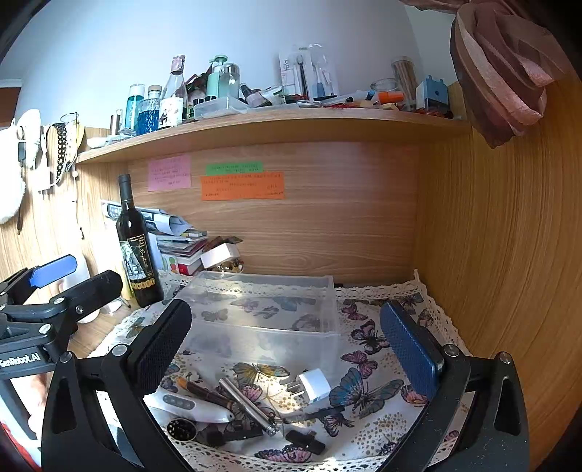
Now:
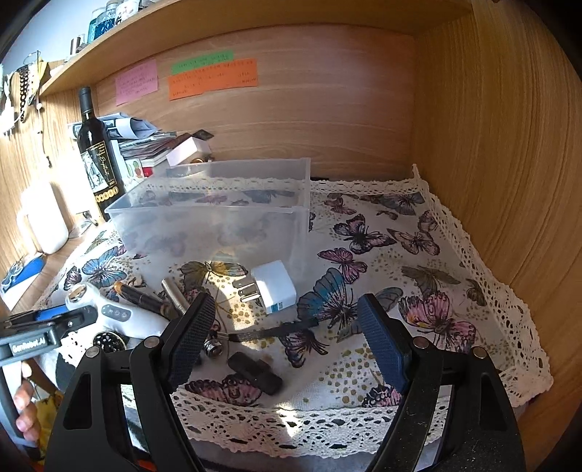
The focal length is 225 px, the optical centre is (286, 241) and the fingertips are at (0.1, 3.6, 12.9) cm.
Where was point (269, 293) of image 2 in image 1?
[314, 392]
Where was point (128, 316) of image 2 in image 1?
[192, 405]
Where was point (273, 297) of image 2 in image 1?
[315, 394]
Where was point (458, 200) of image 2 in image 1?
[450, 300]
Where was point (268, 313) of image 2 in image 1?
[309, 403]
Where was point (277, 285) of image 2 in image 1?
[318, 386]
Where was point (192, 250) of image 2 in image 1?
[238, 352]
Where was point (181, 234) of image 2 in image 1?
[224, 337]
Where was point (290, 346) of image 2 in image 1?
[327, 424]
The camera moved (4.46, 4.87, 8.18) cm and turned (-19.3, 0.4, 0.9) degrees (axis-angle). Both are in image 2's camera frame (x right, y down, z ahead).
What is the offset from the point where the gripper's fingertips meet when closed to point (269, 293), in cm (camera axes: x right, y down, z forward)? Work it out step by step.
Same point in image 1: (314, 392)
Lens distortion: too large to triangulate
Depth ≈ 17.7 cm
Right of the camera = (x - centre x) · depth / focal length = (269 - 286) · 17.7 / 225 = -1.3 cm
Down from the camera = (y - centre y) · depth / focal length = (293 - 241) · 17.7 / 225 = 4.1 cm
From the fingertips = (right, down, depth) - fingertips = (-1.3, 4.1, 17.7) - (0.1, 3.6, 12.9) = (-1.4, 0.5, 4.8) cm
Is that point where the fingertips would close? no
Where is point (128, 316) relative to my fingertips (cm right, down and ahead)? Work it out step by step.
Same point in image 1: (192, 405)
Lens distortion: too large to triangulate
Depth ≈ 16.1 cm
Right of the camera ≈ -14.5 cm
Down from the camera ≈ 6.9 cm
From the fingertips = (right, down, depth) - fingertips = (-14.5, 6.9, 16.1) - (0.1, 3.6, 12.9) = (-14.6, 3.3, 3.2) cm
Is that point where the fingertips would close? no
